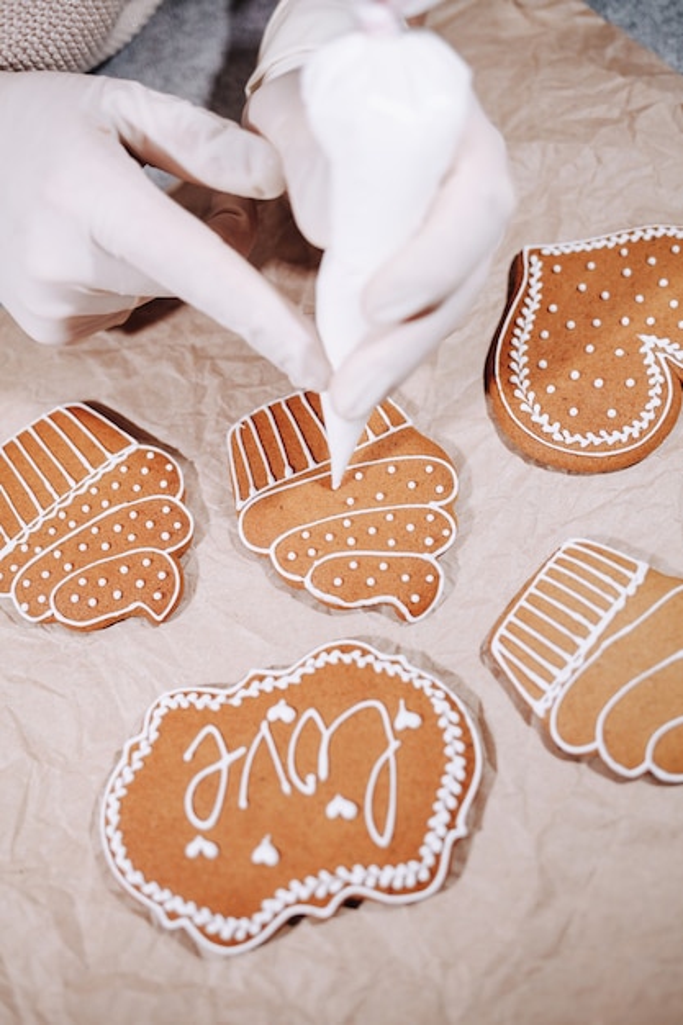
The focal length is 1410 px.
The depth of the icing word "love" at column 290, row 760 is 0.436 m.
